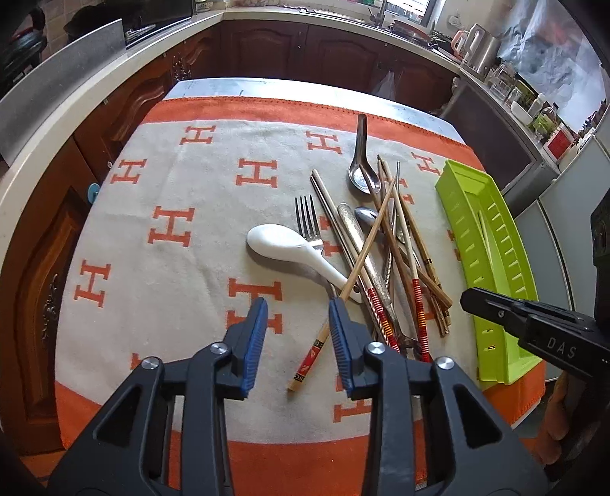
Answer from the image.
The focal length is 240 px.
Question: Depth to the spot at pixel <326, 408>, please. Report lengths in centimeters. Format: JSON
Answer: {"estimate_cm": 15.3}

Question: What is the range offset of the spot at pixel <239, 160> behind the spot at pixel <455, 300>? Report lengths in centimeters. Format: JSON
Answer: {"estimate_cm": 4.8}

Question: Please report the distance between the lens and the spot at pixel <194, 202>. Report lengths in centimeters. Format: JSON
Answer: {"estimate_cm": 22.7}

